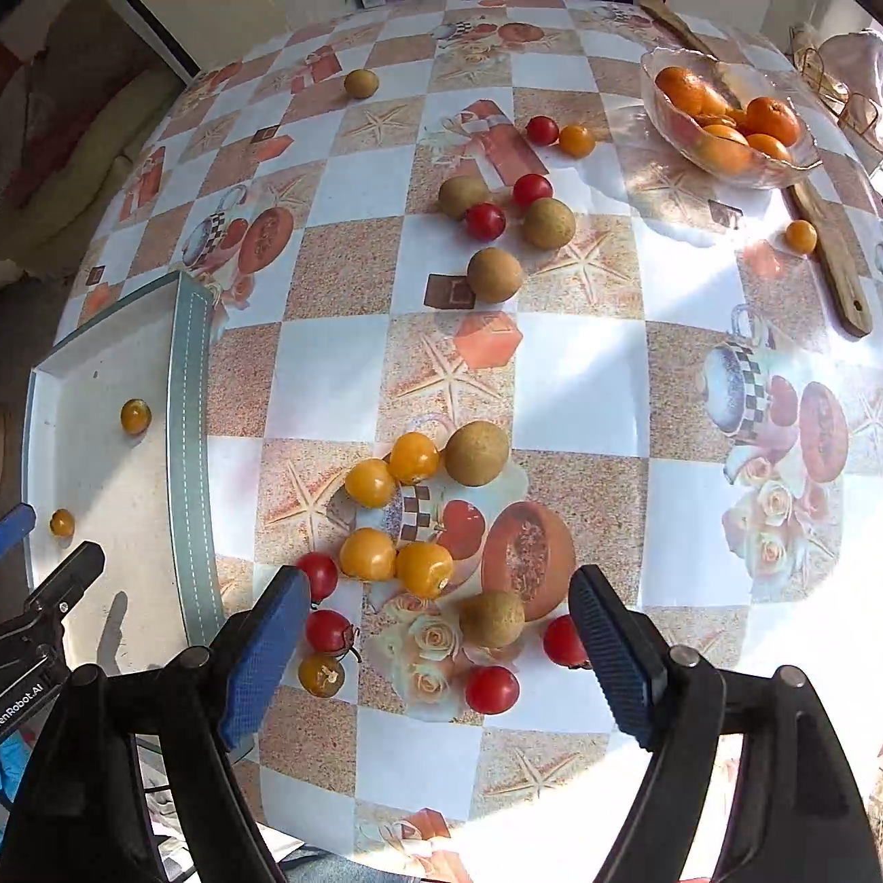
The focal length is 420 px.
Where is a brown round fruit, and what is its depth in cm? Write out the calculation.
Location: (491, 619)
Edge pixels: (460, 626), (524, 615)
Apparent span = sqrt((524 - 460)^2 + (626 - 615)^2) = 65 px
Real span ≈ 2.6 cm
Distance = focal length * real span / apparent span = 420 * 2.6 / 65 = 16.8 cm
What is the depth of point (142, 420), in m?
0.21
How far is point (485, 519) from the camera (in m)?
0.18
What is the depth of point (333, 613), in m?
0.18
